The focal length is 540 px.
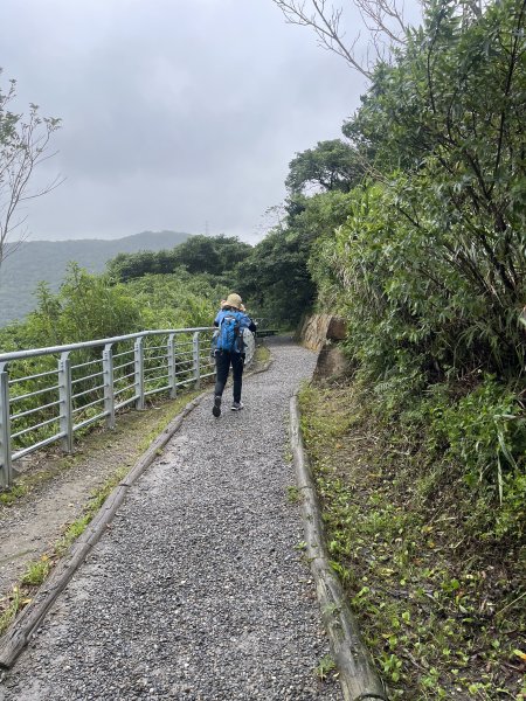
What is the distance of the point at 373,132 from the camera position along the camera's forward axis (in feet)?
11.9

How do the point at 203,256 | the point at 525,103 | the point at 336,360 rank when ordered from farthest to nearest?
1. the point at 203,256
2. the point at 336,360
3. the point at 525,103

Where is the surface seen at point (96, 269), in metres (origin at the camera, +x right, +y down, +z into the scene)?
(-3.11, -1.52, 10.16)

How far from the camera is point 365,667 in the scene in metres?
2.34

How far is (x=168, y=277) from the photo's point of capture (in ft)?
83.5

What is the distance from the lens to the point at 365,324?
6.37m

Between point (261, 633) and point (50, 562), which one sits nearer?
point (261, 633)

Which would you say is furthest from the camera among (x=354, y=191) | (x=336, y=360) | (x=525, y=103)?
(x=354, y=191)

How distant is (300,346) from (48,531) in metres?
16.2

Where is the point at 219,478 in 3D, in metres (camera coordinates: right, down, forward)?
(-0.39, 1.15, 4.88)

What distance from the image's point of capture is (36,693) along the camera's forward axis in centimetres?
228

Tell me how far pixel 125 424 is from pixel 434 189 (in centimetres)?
525

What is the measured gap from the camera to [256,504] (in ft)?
13.9

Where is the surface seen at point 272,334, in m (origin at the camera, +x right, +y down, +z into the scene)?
(0.51, -0.81, 27.86)

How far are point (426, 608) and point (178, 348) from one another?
8752 millimetres

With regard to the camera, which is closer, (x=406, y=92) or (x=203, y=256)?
(x=406, y=92)

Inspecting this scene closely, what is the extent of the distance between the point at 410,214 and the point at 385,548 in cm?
234

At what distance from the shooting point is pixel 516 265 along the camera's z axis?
11.6 ft

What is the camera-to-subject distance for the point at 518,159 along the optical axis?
2982 mm

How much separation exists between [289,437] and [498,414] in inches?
121

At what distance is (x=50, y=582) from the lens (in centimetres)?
303

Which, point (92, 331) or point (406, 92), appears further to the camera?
point (92, 331)

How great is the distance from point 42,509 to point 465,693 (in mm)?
3241
